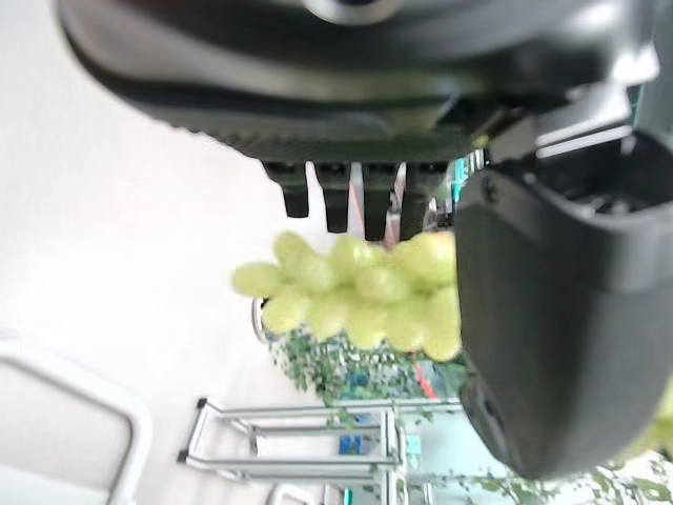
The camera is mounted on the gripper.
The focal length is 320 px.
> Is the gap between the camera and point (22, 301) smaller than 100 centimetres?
yes
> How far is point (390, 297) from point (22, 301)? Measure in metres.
0.864 metres
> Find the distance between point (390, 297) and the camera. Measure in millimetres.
Its depth is about 156 millimetres.
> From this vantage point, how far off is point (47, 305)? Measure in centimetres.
Estimated at 70.5 centimetres.
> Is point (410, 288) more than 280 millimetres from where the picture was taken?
no
